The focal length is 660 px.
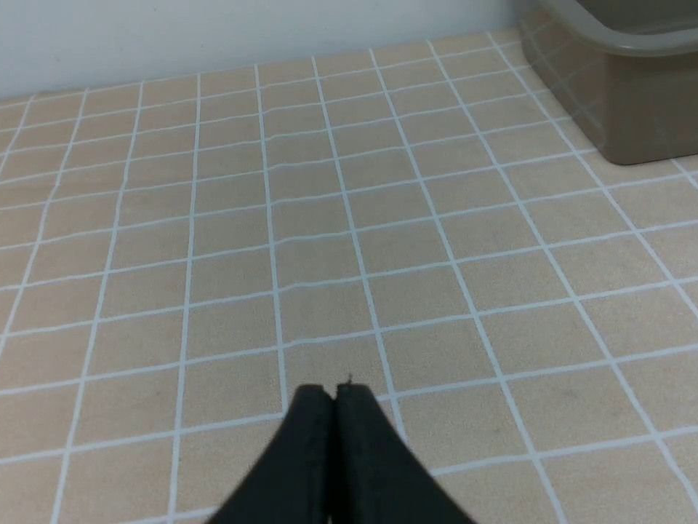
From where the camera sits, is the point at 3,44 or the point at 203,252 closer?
the point at 203,252

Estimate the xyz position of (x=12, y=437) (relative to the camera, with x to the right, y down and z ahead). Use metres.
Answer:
(-0.148, 0.077, 0.283)

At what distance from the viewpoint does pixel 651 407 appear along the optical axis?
0.885 feet

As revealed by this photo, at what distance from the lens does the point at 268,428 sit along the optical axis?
27.7 centimetres

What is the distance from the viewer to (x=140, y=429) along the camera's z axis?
282 mm

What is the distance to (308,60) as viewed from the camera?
0.547m

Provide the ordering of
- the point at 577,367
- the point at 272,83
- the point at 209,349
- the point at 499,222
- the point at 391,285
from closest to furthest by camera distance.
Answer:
the point at 577,367, the point at 209,349, the point at 391,285, the point at 499,222, the point at 272,83

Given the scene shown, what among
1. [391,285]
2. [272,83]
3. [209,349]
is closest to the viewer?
[209,349]

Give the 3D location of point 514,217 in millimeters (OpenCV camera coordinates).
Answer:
(91, -25, 369)

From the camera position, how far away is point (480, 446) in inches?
10.34

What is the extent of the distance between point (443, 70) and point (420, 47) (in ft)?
0.158

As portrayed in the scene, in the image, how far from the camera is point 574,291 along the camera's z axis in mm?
323

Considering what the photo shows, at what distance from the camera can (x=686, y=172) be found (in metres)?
0.384

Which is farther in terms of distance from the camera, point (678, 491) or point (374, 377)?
point (374, 377)

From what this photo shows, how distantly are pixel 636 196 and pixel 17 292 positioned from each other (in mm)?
347

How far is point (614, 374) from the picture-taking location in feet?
0.931

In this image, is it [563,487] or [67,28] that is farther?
[67,28]

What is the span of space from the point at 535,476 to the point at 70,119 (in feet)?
1.408

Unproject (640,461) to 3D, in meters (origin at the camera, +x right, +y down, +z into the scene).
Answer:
(0.110, 0.075, 0.252)

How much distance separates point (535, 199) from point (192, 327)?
204mm

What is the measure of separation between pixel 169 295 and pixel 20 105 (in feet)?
0.973

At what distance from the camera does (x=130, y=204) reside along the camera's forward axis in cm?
41.3

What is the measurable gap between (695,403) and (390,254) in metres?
0.157
